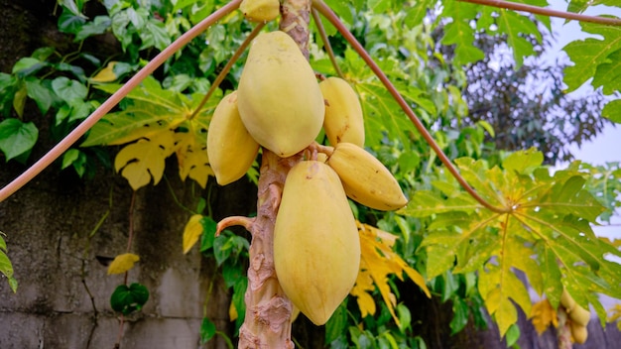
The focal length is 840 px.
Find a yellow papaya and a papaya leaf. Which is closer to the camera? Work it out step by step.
Yellow papaya: at (315, 240), depth ~ 111.4 cm
Papaya leaf: at (520, 235), depth ~ 184.3 cm
Compare the depths: 111.4 < 184.3
Answer: yellow papaya
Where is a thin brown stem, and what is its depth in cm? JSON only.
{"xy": [227, 67], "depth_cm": 151.7}
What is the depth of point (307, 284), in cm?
111.1
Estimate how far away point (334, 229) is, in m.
1.127
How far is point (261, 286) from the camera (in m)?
1.170
